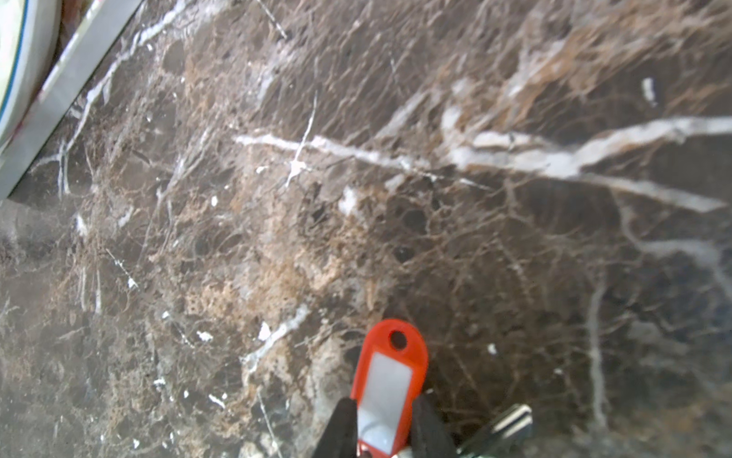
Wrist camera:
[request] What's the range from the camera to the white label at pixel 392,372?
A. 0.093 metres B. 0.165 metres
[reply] A
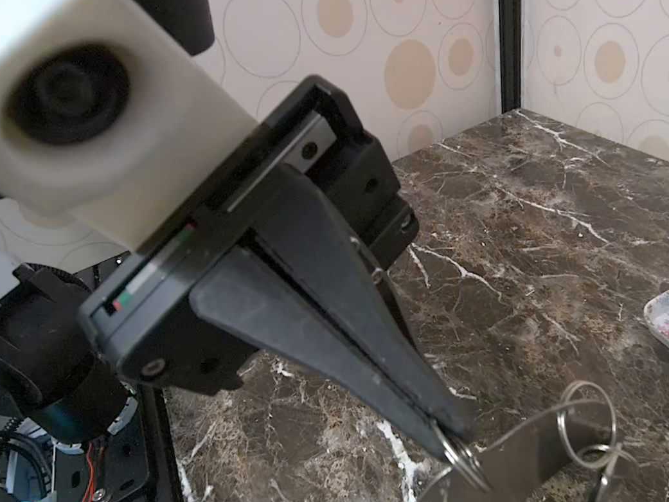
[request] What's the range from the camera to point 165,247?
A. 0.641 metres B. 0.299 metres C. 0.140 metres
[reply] C
